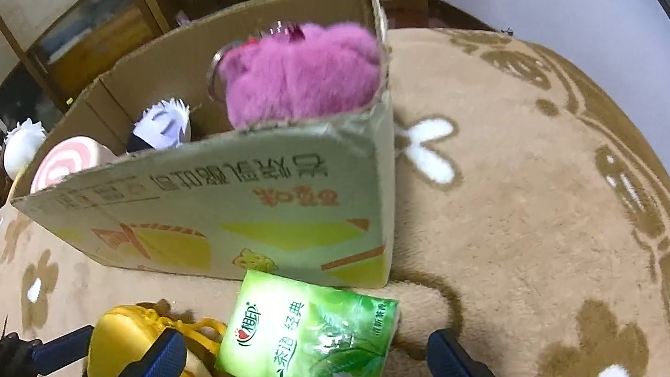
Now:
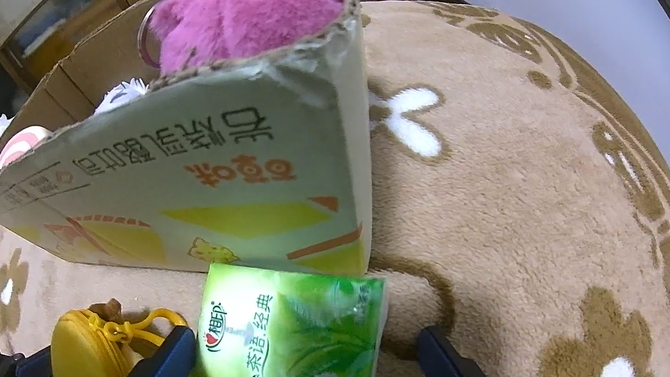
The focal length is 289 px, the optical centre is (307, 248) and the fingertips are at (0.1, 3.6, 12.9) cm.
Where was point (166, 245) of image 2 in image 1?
[213, 253]
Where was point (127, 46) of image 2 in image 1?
[167, 68]
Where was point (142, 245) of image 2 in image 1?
[189, 253]
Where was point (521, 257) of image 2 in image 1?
[522, 272]
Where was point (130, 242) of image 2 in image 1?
[178, 249]
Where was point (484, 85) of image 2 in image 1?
[494, 116]
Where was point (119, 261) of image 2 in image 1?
[159, 267]
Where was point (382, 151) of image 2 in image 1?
[403, 177]
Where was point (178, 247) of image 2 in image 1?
[224, 256]
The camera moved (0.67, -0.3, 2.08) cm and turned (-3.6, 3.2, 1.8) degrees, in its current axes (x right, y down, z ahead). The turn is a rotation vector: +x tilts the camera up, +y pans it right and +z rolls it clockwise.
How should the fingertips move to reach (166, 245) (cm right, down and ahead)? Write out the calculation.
Match in image 1: (213, 253)
Lens distortion: too large to triangulate
Depth by eye ≈ 11.0 cm
Right of the camera ≈ -5.9 cm
Down from the camera ≈ -0.2 cm
Offset = (right, down, depth) − fingertips = (-5.9, -0.2, 11.0) − (0.1, 3.6, 12.9) = (-6.0, -3.8, -1.9) cm
Is that point where the fingertips would close? no
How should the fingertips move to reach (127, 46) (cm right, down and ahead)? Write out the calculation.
Match in image 1: (167, 68)
Lens distortion: too large to triangulate
Depth by eye ≈ 14.1 cm
Right of the camera ≈ -13.2 cm
Down from the camera ≈ -14.8 cm
Offset = (right, down, depth) − fingertips = (-13.2, -14.8, 14.1) − (0.1, 3.6, 12.9) = (-13.3, -18.4, 1.2) cm
Is that point where the fingertips would close? no
